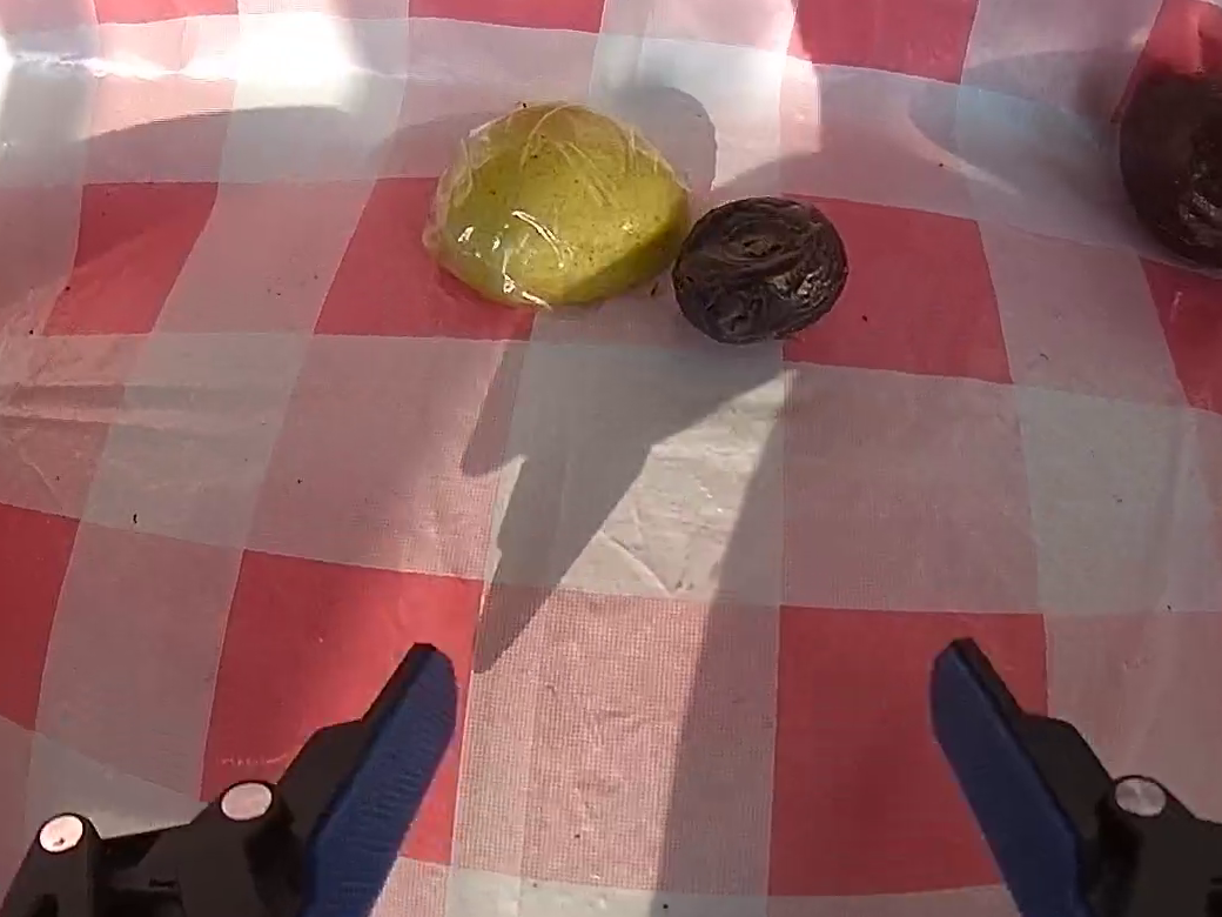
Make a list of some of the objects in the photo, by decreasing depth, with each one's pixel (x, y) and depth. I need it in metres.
yellow-green fruit: [559, 203], 0.149 m
dark wrinkled passion fruit: [756, 269], 0.140 m

